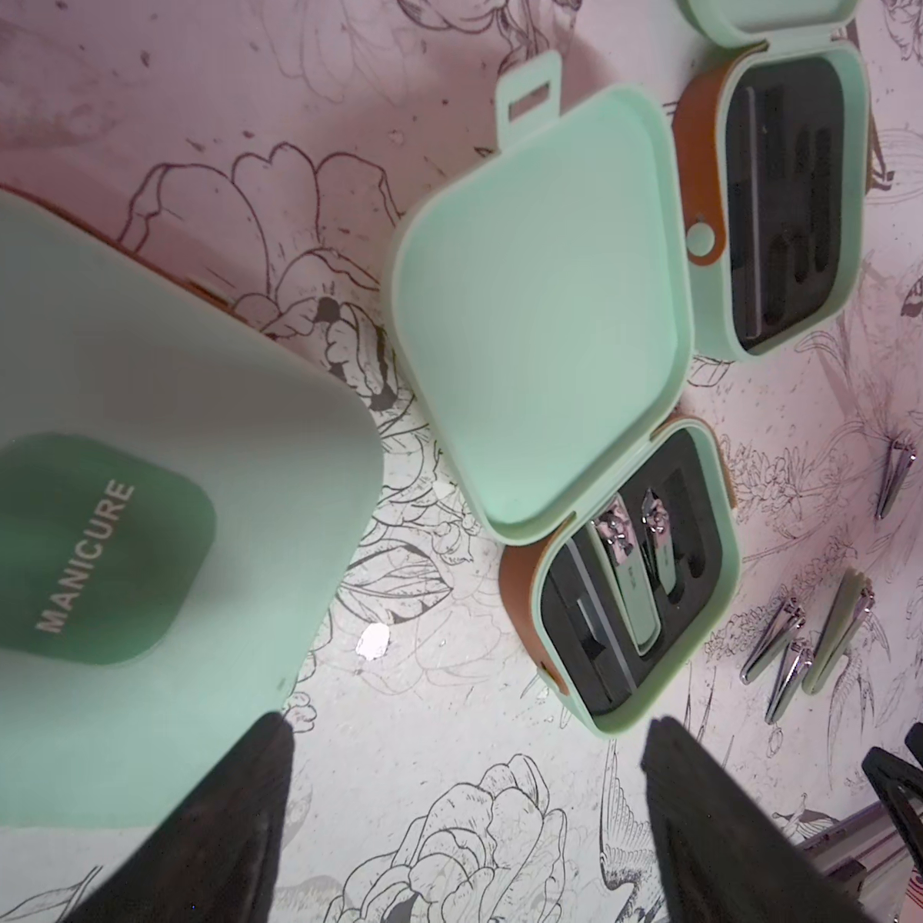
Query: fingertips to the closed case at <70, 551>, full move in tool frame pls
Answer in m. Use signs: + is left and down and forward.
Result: 0.077, -0.027, 0.019
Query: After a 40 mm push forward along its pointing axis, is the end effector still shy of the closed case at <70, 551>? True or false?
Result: false
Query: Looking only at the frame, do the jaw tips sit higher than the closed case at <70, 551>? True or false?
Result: false
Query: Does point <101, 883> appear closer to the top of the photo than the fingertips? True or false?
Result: false
